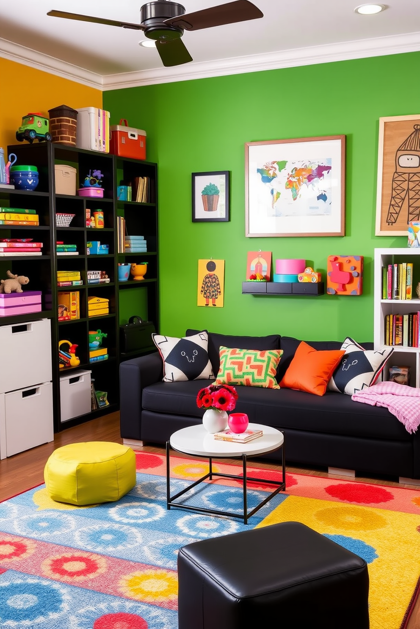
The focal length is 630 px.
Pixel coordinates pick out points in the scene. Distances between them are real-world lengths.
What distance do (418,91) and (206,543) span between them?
3.64 metres

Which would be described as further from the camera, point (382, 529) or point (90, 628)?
point (382, 529)

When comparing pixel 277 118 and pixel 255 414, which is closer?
pixel 255 414

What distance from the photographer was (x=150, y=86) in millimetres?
5461

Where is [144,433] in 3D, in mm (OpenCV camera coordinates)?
(-457, 830, 4391)

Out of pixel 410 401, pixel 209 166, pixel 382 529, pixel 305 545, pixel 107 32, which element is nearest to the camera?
pixel 305 545

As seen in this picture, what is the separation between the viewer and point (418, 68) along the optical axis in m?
4.47

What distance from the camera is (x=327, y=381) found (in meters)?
4.12

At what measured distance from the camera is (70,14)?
308 centimetres

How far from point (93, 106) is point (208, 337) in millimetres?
2415

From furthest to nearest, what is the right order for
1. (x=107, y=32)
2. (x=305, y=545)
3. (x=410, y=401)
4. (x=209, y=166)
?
(x=209, y=166)
(x=107, y=32)
(x=410, y=401)
(x=305, y=545)

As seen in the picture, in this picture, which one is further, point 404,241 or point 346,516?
point 404,241

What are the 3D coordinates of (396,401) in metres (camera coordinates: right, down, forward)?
(1.09, 0.51, 3.65)

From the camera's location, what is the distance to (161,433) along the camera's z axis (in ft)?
14.2

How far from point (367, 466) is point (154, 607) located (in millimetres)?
1754

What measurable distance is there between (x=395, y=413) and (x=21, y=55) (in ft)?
12.0

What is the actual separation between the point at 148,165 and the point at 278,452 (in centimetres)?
282

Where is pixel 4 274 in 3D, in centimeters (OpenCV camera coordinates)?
(-150, -29, 459)

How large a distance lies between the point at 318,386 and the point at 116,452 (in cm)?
140

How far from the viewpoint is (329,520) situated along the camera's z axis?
314 cm

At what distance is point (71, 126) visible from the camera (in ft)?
15.6

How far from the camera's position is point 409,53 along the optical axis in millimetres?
4484

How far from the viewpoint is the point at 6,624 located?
230 cm
